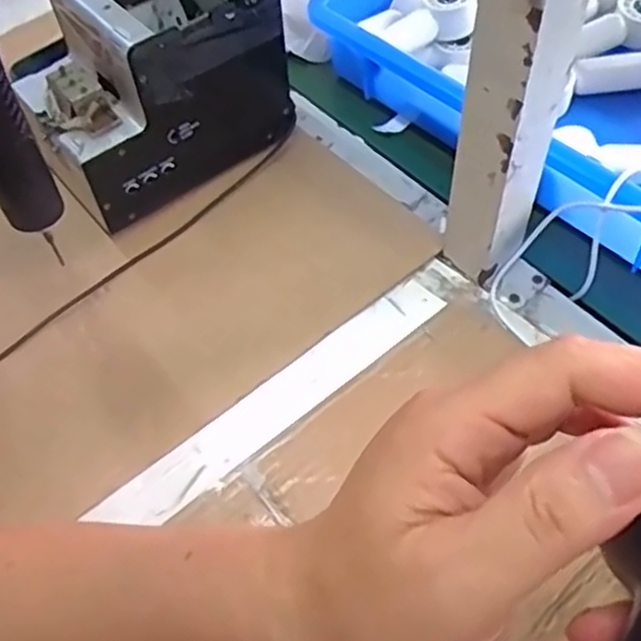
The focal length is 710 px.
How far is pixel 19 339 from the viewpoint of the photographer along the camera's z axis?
504mm

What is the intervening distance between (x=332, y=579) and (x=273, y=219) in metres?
0.385

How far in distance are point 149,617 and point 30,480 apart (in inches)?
9.91

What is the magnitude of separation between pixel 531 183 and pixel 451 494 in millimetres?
304

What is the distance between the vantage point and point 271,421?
0.457 metres

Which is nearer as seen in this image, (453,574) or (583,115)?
(453,574)

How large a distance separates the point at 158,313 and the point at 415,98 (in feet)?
0.974

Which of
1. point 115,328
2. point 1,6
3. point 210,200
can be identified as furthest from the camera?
point 1,6

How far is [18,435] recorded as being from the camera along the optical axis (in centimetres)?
47.2

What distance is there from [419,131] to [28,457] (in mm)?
416

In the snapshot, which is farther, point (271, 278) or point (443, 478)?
point (271, 278)

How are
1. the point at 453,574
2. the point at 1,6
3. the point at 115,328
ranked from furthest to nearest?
the point at 1,6, the point at 115,328, the point at 453,574

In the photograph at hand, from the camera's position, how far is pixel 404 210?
560 mm

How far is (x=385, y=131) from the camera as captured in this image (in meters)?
0.614

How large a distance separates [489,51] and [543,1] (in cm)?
4.7

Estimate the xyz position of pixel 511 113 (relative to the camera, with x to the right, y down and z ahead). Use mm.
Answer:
(104, -114, 386)

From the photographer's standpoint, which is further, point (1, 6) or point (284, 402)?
point (1, 6)

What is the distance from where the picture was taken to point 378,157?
61.3 cm

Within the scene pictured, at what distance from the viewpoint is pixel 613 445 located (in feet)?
0.585

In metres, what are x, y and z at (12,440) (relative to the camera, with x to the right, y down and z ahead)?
(-0.205, 0.079, 0.472)

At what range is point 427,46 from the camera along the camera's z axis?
0.620 m

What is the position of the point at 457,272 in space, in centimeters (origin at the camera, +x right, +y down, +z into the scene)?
(10.0, -3.5, 52.0)

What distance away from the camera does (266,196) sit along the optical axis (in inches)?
22.62
